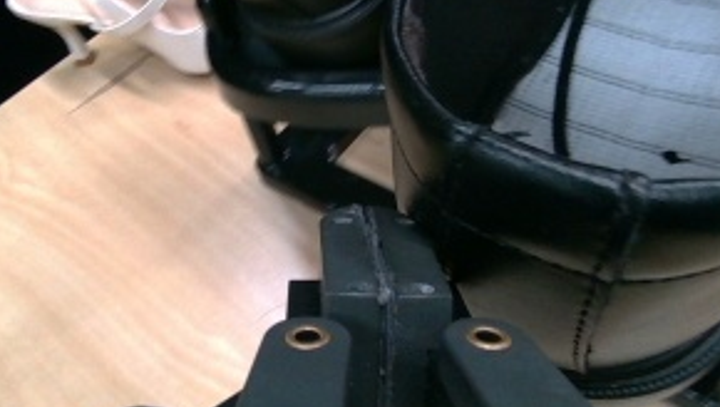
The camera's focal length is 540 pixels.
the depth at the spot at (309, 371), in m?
The spot at (309, 371) sits about 0.066 m away.

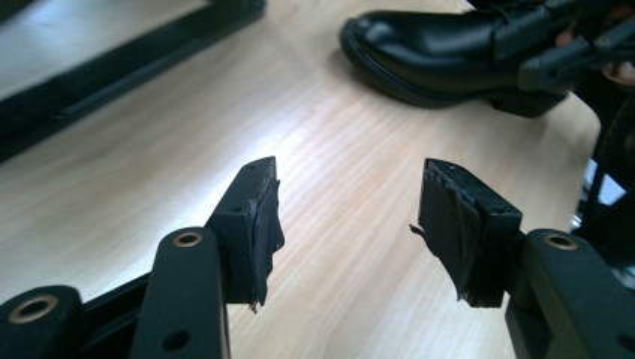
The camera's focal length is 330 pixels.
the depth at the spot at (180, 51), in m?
The spot at (180, 51) sits about 0.244 m away.

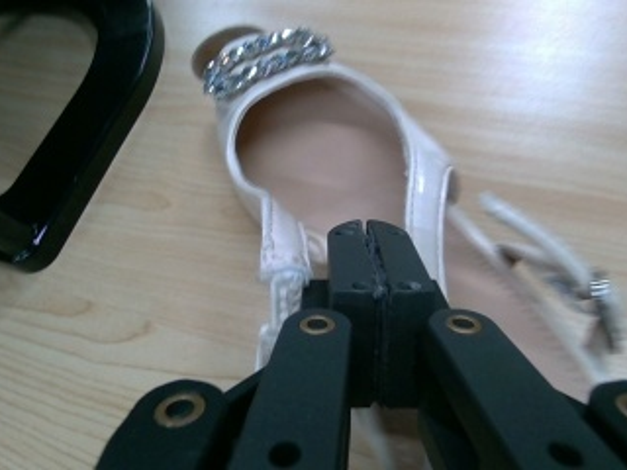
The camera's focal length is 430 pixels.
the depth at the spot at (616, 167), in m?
The spot at (616, 167) sits about 0.176 m away.

